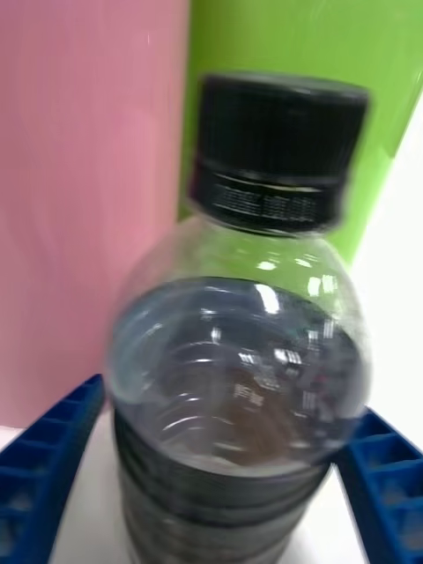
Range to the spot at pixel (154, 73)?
about 12.7 centimeters
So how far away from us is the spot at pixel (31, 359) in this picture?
about 16.6 centimeters
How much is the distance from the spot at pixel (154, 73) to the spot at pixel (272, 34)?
about 6.7 centimeters
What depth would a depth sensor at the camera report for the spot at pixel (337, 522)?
about 16.8 centimeters
